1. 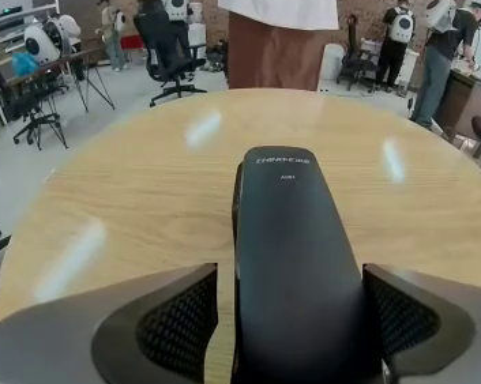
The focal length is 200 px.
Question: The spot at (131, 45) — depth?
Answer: 392 centimetres

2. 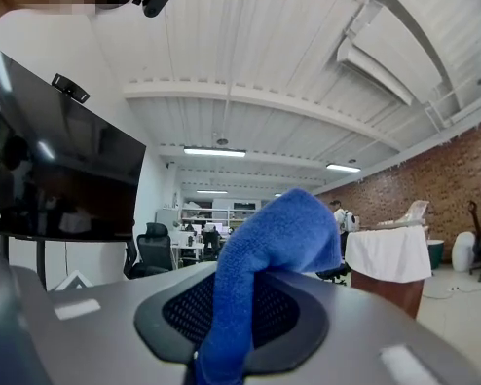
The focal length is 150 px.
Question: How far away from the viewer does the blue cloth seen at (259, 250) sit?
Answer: 8 centimetres

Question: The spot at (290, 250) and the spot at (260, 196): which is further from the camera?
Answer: the spot at (260, 196)

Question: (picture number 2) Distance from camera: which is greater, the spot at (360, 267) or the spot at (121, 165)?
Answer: the spot at (121, 165)

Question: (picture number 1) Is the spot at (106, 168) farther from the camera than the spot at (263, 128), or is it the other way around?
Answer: the spot at (263, 128)

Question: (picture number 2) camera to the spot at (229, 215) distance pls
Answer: 436 centimetres

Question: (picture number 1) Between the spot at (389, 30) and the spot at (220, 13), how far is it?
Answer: 309 centimetres

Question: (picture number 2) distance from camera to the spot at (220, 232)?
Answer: 434 centimetres

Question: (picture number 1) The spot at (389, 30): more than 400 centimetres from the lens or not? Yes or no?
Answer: no

